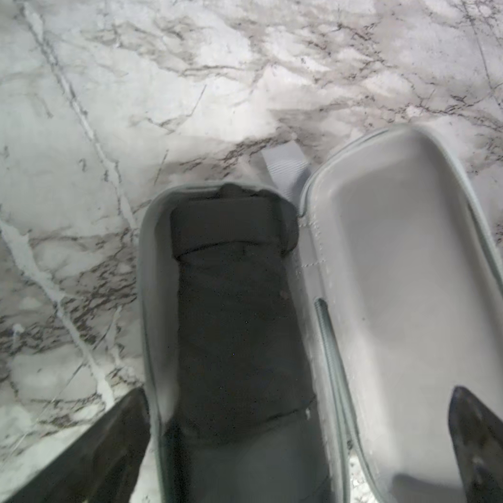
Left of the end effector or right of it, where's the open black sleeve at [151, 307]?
Left, that's it.

